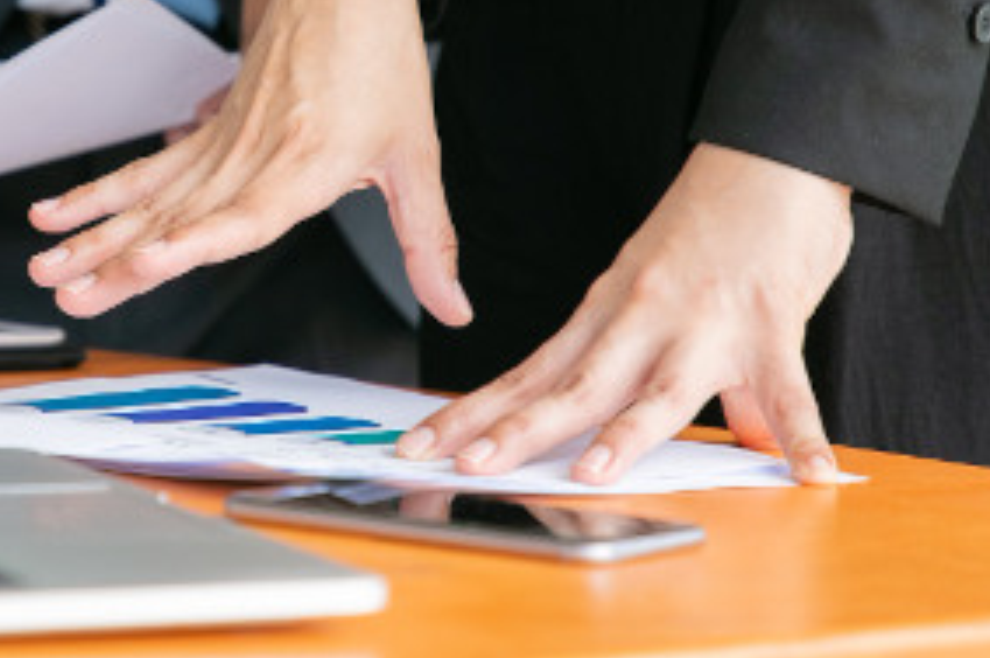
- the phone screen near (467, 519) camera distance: 102 cm.
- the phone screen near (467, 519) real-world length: 14 cm.
